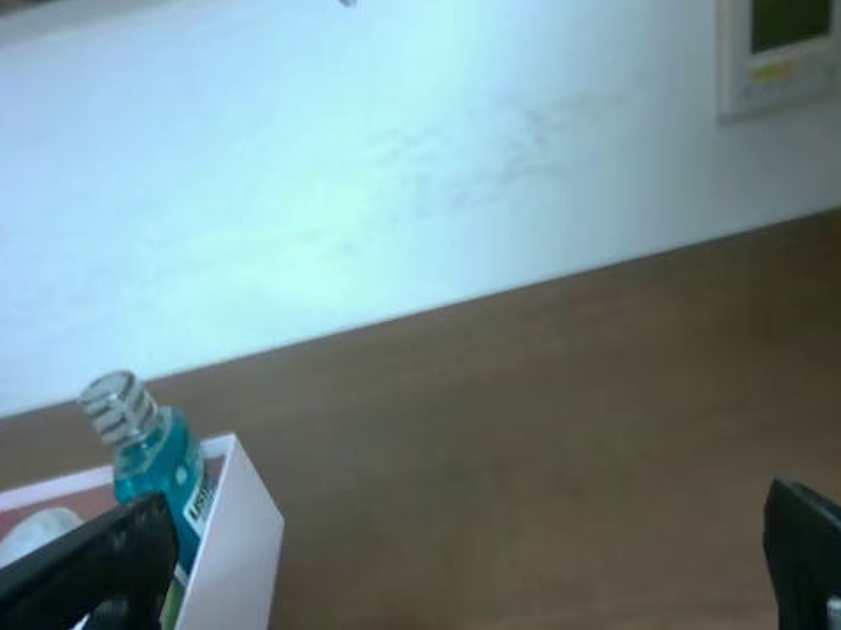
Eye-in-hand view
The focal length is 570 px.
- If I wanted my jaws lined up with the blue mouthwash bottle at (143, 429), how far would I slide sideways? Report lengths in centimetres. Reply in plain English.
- From here, 17.2 cm left.
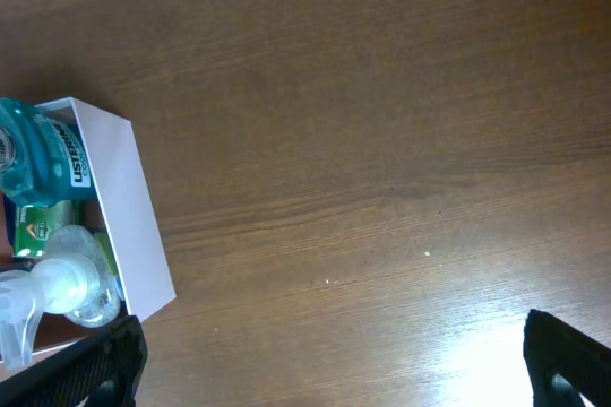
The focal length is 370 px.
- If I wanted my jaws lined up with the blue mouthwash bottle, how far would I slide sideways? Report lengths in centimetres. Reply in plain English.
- From here, 20.1 cm left.
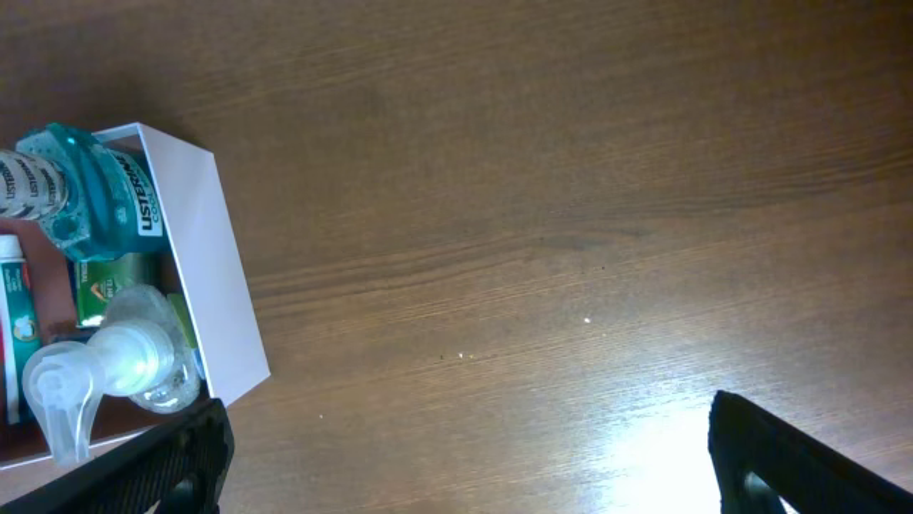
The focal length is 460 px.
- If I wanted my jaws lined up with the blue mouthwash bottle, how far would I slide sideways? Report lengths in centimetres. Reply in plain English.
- From here, 20.1 cm left.
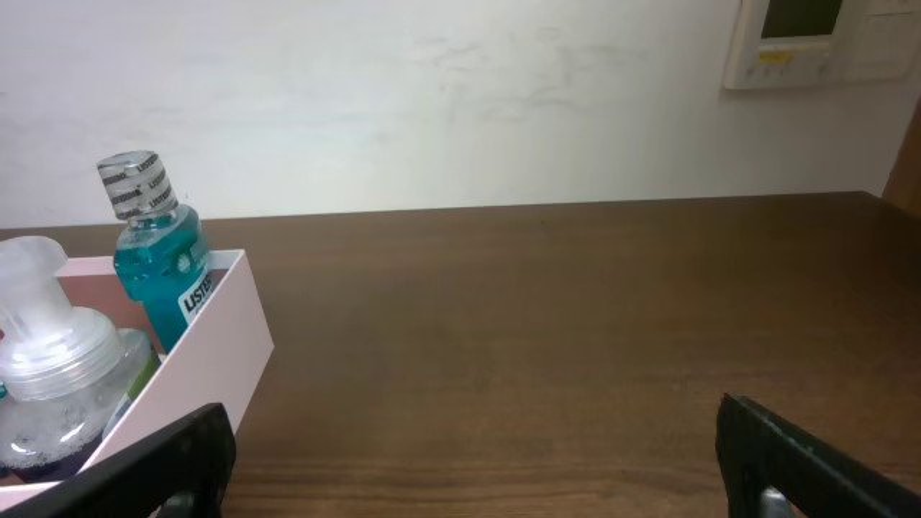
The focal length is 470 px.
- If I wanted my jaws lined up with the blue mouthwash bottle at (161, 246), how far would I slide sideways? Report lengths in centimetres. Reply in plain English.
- From here, 17.2 cm left.
